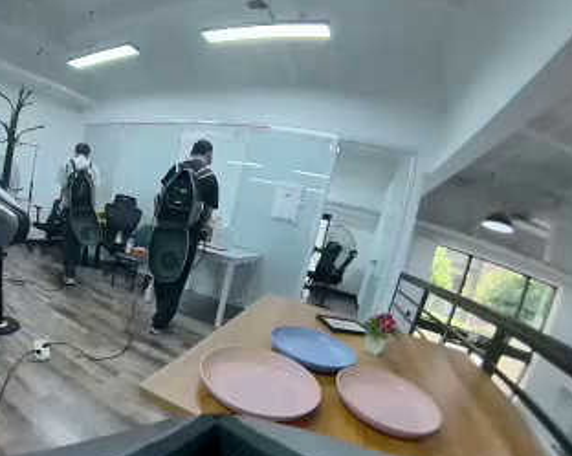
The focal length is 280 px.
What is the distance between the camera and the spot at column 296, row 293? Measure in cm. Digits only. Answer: 328.1
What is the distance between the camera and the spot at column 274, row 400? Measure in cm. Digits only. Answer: 45.2
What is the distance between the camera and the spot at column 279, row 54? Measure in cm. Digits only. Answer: 335.8
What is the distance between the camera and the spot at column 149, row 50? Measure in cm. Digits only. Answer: 330.2
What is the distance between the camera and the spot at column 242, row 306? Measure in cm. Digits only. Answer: 330.3
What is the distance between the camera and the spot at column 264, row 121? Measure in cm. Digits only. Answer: 350.6
